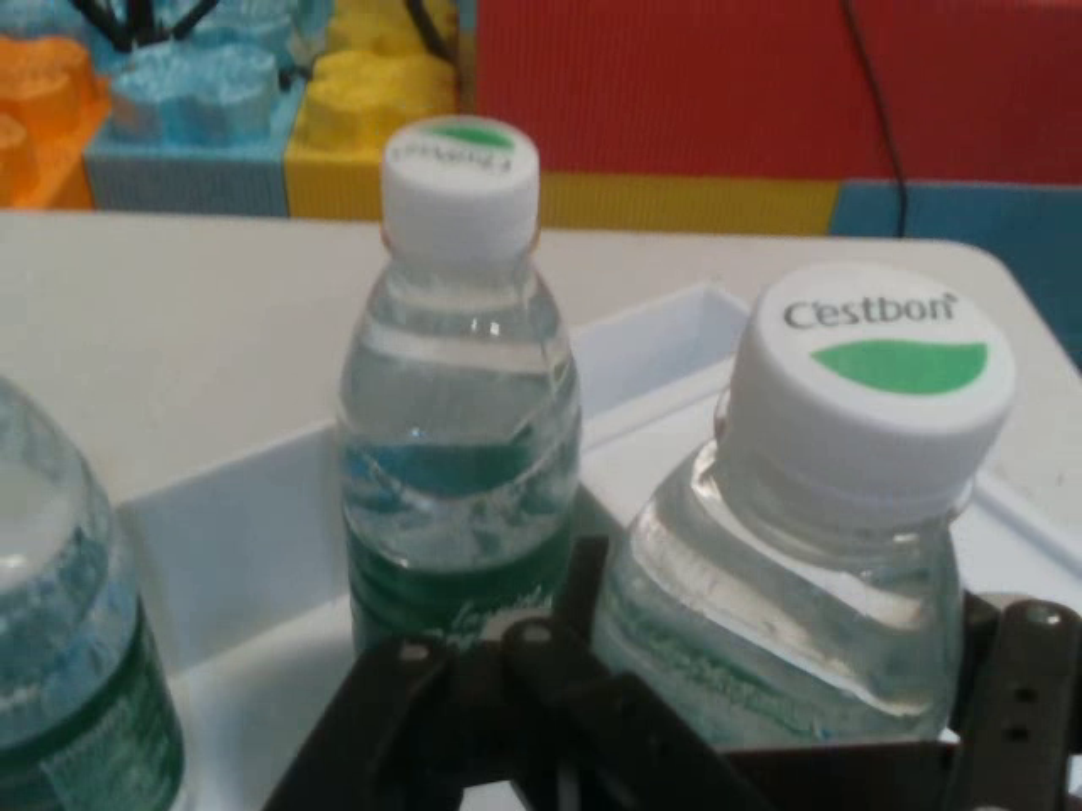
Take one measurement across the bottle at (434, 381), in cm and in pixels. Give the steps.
Real size ≈ 5.5 cm
Endpoints: (340, 385), (576, 377)
Apparent size = √((576 − 340)² + (385 − 377)²) = 236 px
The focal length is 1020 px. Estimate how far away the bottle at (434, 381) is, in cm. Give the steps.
Depth = focal length × real size ÷ apparent size = 1020 × 5.5 ÷ 236 = 23.8 cm
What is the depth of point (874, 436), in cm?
12.4
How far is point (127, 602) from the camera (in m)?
0.217
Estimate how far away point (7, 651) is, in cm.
19.0
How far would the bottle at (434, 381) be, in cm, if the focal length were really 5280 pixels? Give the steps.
Depth = focal length × real size ÷ apparent size = 5280 × 5.5 ÷ 236 = 123.1 cm
